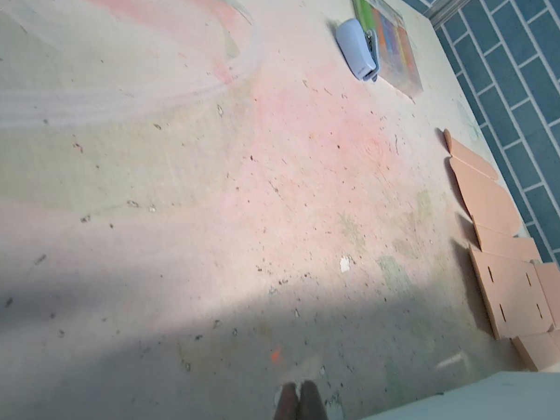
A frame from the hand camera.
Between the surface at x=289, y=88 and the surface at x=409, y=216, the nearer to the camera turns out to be the surface at x=289, y=88.
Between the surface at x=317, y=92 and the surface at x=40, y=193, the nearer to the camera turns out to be the surface at x=40, y=193.
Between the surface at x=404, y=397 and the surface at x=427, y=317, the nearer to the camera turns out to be the surface at x=404, y=397.
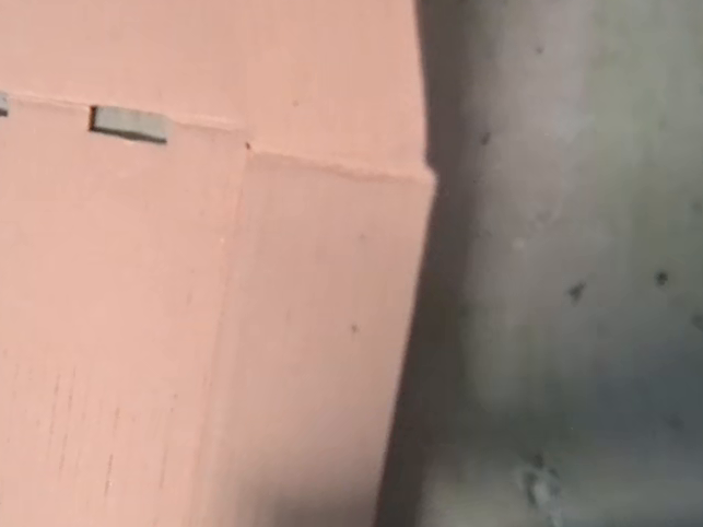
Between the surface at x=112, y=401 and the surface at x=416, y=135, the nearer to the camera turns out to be the surface at x=416, y=135.
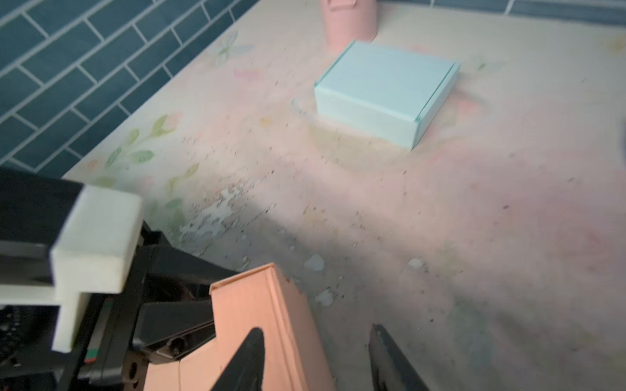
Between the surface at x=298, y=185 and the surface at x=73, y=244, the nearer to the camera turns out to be the surface at x=73, y=244.
